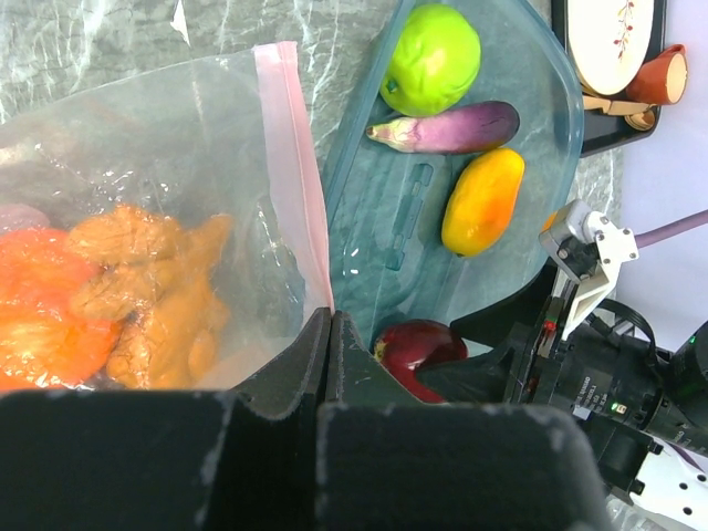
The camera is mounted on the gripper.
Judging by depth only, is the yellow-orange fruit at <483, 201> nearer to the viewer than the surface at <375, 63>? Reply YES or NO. NO
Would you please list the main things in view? Clear bag with orange and brown items, teal bin, toy-like produce, dark tray with dishes, robot grippers
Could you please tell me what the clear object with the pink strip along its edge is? A plastic zip bag
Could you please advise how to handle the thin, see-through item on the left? Grip it gently by its edge and keep it level so that nothing spills out.
